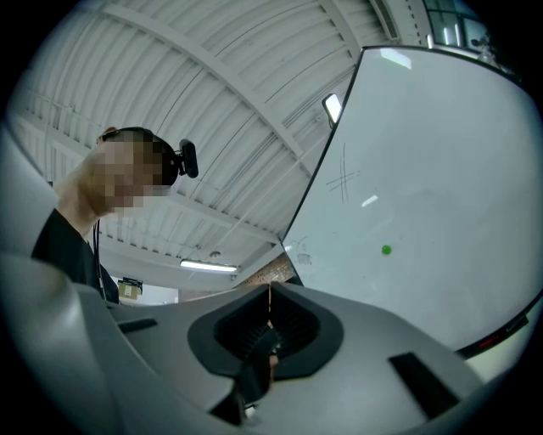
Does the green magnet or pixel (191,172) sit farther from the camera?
The green magnet

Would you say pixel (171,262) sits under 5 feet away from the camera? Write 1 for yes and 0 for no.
0

